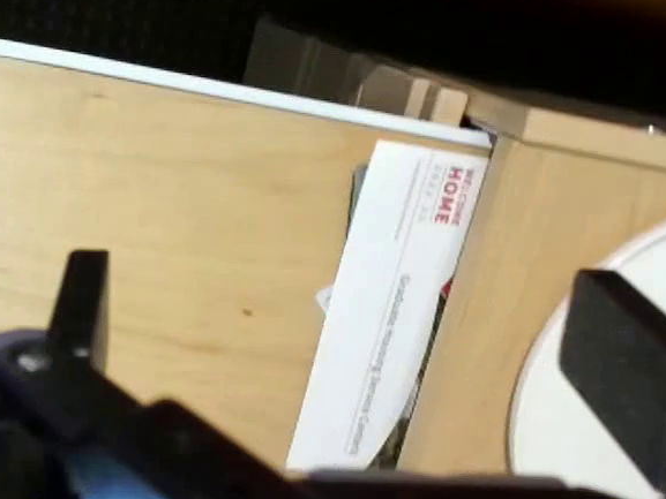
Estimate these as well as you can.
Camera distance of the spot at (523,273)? Its depth is about 50.8 centimetres.
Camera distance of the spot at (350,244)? Its depth is about 51.0 centimetres.
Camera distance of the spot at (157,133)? Its depth is about 46.2 centimetres.
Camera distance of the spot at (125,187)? Its depth is about 46.7 centimetres.
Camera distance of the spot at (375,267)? Its depth is about 52.0 centimetres.
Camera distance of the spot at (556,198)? Its depth is about 49.4 centimetres.
